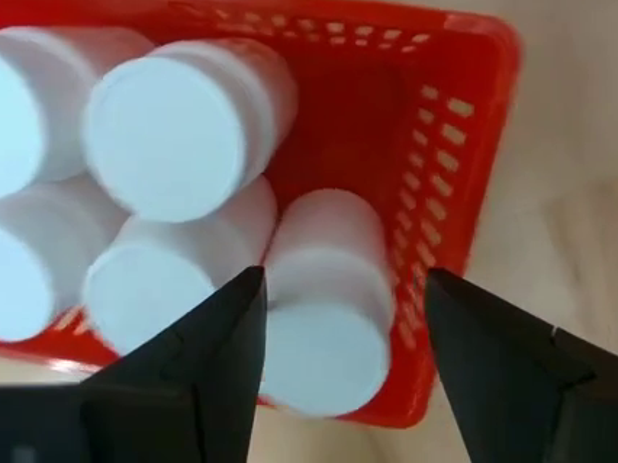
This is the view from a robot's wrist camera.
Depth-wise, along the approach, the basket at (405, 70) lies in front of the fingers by 0.060 m.
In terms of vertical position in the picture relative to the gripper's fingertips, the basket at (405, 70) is further up.
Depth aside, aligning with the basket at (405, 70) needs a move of 0.022 m to the right and 0.045 m up.
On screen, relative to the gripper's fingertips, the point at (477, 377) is lower.
